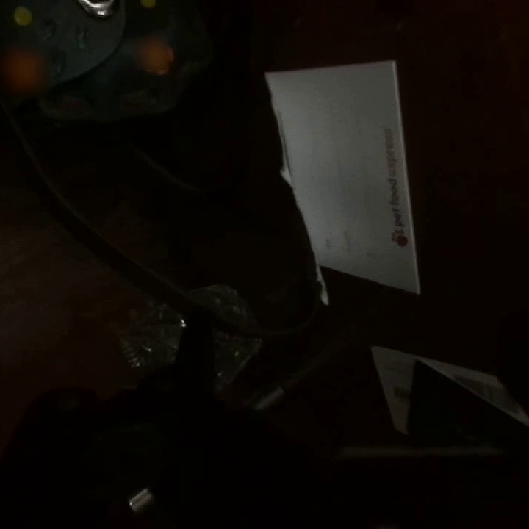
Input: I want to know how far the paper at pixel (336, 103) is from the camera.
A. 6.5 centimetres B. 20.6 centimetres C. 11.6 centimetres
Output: B
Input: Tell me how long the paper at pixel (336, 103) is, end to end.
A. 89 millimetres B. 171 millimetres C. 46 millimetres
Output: A
